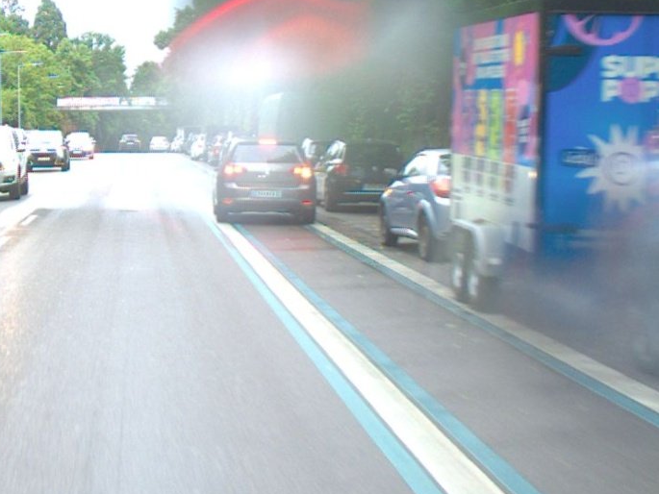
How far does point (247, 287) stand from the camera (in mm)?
15666

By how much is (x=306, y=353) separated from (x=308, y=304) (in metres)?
3.18

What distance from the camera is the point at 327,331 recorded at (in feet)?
40.7

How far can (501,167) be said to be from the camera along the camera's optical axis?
47.3 feet

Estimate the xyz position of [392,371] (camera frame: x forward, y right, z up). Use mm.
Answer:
(10467, 409, -777)

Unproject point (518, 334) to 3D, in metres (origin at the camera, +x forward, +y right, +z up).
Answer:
(12.29, 1.43, -0.63)

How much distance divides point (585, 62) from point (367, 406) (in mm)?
4906

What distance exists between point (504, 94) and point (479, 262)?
1.47 metres

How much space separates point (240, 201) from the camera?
2652 cm

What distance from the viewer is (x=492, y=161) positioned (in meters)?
14.7

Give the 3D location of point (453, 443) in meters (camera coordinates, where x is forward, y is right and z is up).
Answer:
(7.98, 0.61, -0.93)

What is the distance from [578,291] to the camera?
13088 millimetres

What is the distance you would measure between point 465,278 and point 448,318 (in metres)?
1.63

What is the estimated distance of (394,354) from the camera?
11.3 m

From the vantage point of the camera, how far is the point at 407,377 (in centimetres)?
1016

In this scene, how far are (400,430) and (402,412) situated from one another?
1.90ft

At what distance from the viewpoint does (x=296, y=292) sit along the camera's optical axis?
15.3 metres
